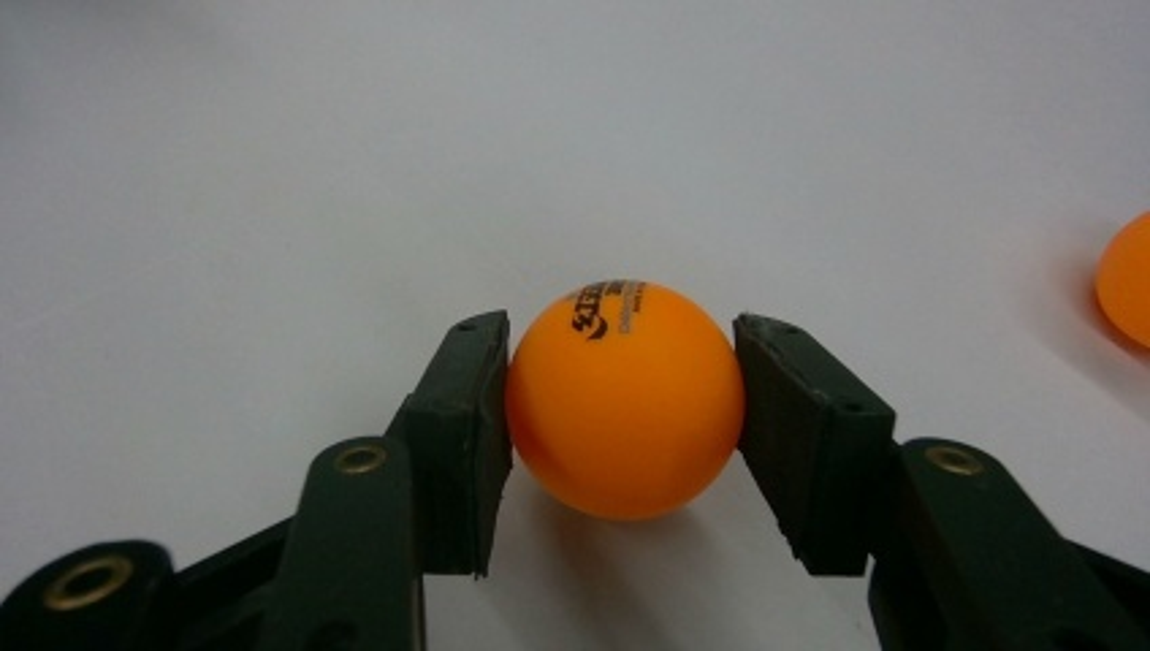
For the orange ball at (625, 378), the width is 3.1 cm.
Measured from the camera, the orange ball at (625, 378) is 7.0 cm away.
